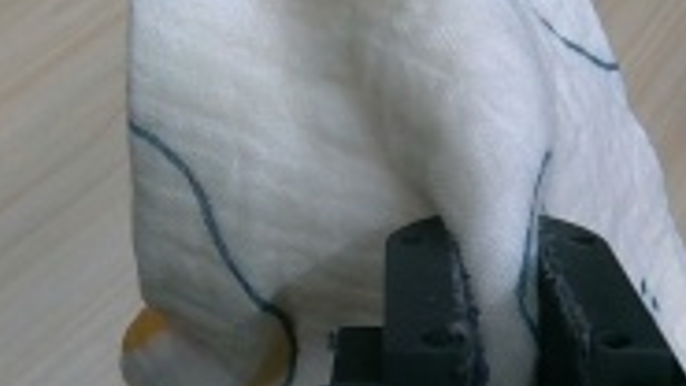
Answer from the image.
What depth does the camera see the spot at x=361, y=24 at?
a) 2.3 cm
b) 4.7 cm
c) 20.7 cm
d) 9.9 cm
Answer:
d
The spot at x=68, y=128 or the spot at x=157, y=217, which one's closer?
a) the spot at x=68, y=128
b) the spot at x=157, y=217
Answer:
b
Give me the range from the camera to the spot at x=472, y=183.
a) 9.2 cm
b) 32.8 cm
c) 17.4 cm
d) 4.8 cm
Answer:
a
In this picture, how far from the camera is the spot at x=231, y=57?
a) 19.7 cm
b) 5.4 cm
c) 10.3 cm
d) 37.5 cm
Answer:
c
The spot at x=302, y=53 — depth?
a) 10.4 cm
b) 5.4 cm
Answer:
a
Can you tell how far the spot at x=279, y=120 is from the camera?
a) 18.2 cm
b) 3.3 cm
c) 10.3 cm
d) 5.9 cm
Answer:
c
